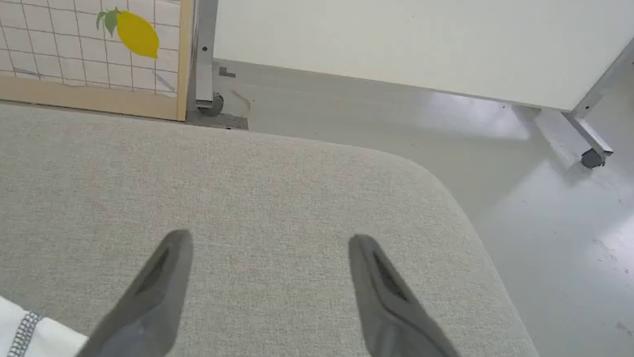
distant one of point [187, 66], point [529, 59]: Point [529, 59]
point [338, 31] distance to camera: 1013 millimeters
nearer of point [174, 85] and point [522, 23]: Point [174, 85]
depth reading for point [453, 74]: 1162 millimeters
